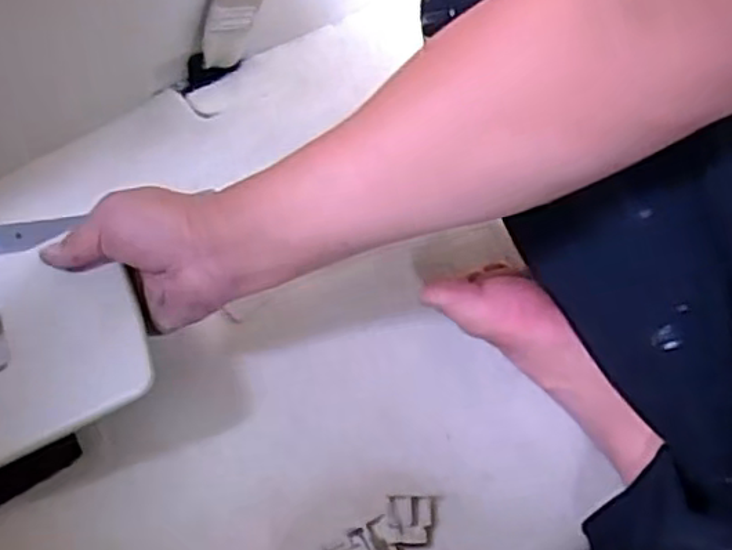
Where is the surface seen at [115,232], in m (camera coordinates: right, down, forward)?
(-0.151, -0.025, 0.452)

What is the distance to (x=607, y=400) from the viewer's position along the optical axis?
0.482m

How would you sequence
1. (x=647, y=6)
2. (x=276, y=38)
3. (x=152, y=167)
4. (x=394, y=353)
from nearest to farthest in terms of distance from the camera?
(x=647, y=6), (x=394, y=353), (x=152, y=167), (x=276, y=38)

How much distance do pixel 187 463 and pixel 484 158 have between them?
26.9 cm

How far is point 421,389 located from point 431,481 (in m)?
0.060

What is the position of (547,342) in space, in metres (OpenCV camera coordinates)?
(0.111, 0.042, 0.490)

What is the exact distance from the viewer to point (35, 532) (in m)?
0.460

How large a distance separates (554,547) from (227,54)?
44.3 centimetres

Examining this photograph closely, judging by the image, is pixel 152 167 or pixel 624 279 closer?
pixel 624 279

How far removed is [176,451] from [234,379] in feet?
0.196

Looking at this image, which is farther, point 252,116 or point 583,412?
point 252,116

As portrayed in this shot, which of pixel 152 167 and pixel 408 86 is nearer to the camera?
pixel 408 86

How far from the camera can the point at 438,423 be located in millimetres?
510

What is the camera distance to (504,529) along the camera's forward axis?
1.591 feet

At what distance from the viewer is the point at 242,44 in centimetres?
63.1

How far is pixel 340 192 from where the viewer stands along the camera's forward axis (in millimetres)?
414

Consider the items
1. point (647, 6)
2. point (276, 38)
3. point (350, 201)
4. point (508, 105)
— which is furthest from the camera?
point (276, 38)

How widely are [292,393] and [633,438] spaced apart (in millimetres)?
211

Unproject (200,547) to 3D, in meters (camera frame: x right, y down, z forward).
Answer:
(-0.103, 0.170, 0.471)

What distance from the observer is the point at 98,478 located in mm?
479

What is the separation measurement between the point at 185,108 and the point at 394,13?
0.224 meters

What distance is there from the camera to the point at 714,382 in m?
0.430

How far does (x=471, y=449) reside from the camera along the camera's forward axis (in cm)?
50.3
